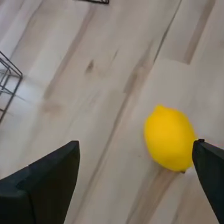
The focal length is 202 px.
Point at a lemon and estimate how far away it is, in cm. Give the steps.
Position in the image: (169, 138)
Edge pixels: (164, 167), (174, 109)
Span in the image = √((174 − 164)² + (167 − 109)²) = 59 px
True span ≈ 5.8 cm
Depth = focal length × true span ÷ span in the image = 202 × 5.8 ÷ 59 = 19.9 cm
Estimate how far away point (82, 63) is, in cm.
29.2
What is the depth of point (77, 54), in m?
0.299
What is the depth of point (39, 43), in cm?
32.3
